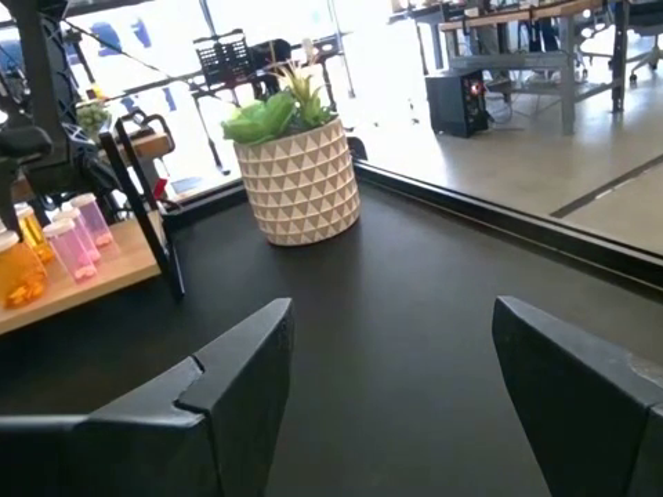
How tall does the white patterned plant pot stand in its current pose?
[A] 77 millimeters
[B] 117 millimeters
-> B
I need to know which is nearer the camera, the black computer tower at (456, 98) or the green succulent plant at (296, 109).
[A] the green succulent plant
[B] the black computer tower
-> A
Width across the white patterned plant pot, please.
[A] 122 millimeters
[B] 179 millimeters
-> A
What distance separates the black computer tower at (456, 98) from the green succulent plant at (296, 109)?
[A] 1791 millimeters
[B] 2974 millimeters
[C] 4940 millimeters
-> B
